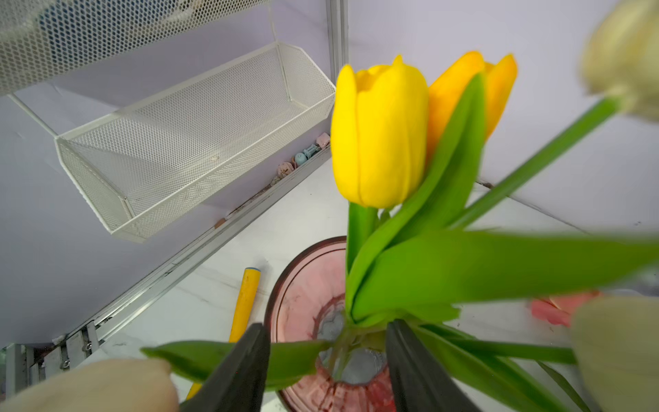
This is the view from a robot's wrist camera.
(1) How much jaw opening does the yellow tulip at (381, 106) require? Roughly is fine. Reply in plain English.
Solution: Something like 3 cm.
